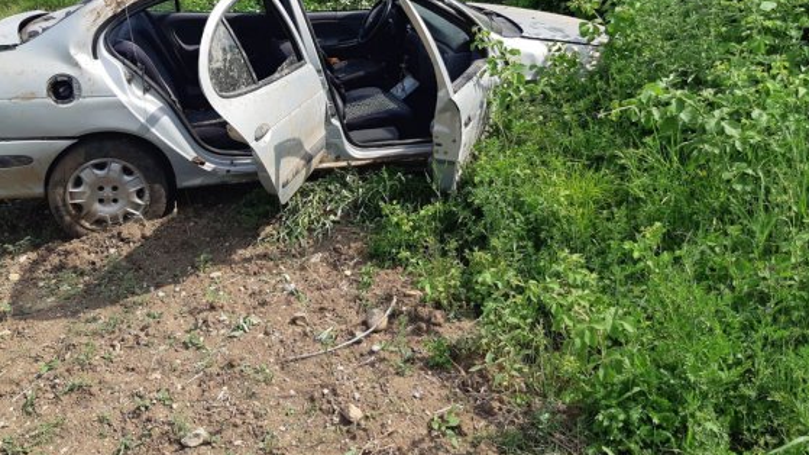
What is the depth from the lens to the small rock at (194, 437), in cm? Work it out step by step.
Edges: (180, 445), (208, 432)
Physical span across the view ≈ 12.8 cm
Span in the image = sqrt((208 - 180)^2 + (445 - 432)^2) = 31 px
Focal length ≈ 660 px
Depth = focal length * physical span / span in the image = 660 * 12.8 / 31 = 272.5 cm
